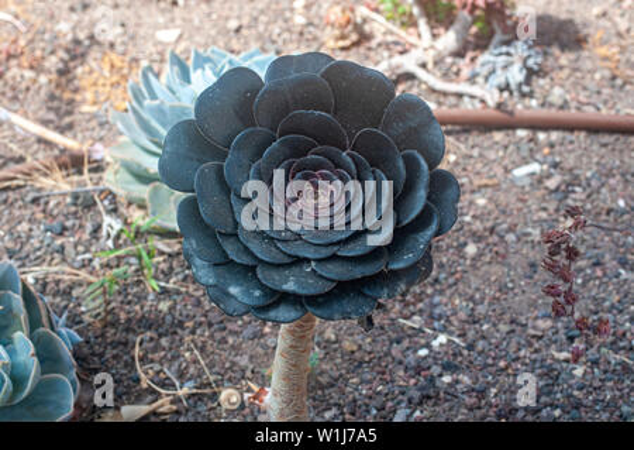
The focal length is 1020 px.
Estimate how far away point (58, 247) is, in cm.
95.6
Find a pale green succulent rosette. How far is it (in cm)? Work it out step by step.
Pixel: (159, 120)
Opposite edges: (121, 195), (210, 48)
Span in the image = √((210 − 121)² + (195 − 48)²) = 172 px
Physical span ≈ 15.7 cm
Distance = focal length × physical span ÷ span in the image = 1020 × 15.7 ÷ 172 = 93.1 cm
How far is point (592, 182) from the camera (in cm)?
101.3
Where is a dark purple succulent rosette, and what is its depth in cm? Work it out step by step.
Pixel: (306, 146)
Opposite edges: (168, 185), (455, 182)
Span in the image = √((455 − 168)² + (185 − 182)²) = 287 px
Physical span ≈ 16.7 cm
Distance = focal length × physical span ÷ span in the image = 1020 × 16.7 ÷ 287 = 59.4 cm
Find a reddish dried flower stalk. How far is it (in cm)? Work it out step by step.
Pixel: (567, 275)
Opposite edges: (567, 208), (578, 360)
Span in the image = √((578 − 567)² + (360 − 208)²) = 152 px
Physical span ≈ 10.2 cm
Distance = focal length × physical span ÷ span in the image = 1020 × 10.2 ÷ 152 = 68.4 cm
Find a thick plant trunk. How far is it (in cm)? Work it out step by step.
Pixel: (292, 371)
Opposite edges: (283, 421), (303, 316)
Span in the image = √((303 − 283)² + (421 − 316)²) = 107 px
Physical span ≈ 7.3 cm
Distance = focal length × physical span ÷ span in the image = 1020 × 7.3 ÷ 107 = 69.6 cm
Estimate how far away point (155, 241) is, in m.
0.960
